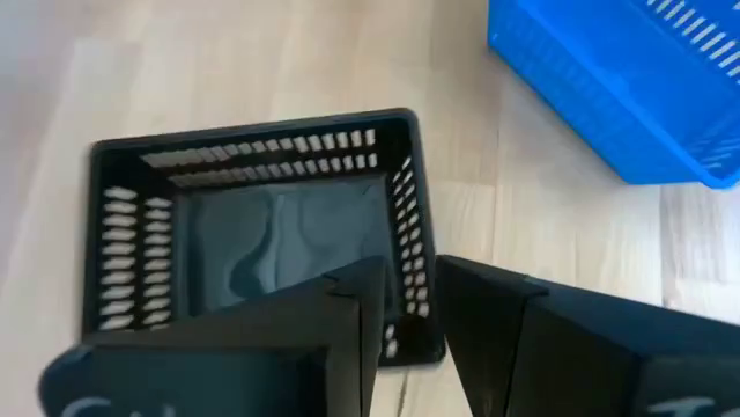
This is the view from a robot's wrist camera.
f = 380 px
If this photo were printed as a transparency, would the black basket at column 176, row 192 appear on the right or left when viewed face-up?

Left

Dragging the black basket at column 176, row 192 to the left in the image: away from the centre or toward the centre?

Away from the centre

